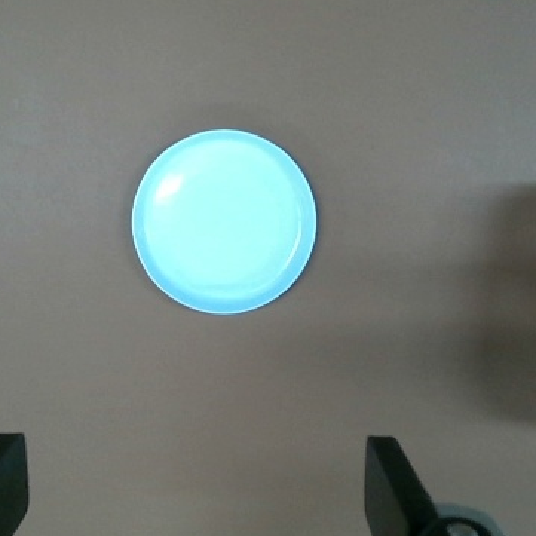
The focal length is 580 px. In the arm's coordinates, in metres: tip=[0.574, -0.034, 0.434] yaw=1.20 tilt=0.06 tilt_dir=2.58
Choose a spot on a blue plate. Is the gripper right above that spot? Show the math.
Blue plate: at (224, 207)
Going straight down, the gripper lands at: (218, 298)
Offset right in the image ≈ 0.009 m
Offset up in the image ≈ 0.094 m
Image right, in the arm's axes = (cos(yaw), sin(yaw)) = (cos(1.20), sin(1.20)) = (0.362, 0.932)
Image up, in the arm's axes = (-sin(yaw), cos(yaw)) = (-0.932, 0.362)
Move = offset right × image right + offset up × image up = 0.009 × (0.362, 0.932) + 0.094 × (-0.932, 0.362) = (-0.084, 0.042) m
New position = tip + move = (0.574, -0.034) + (-0.084, 0.042) = (0.490, 0.008) m
Length of the move = √((-0.084)² + 0.042²) = 0.094 m
Lined up (within 0.02 m)? 0.094 ≥ 0.02, so no
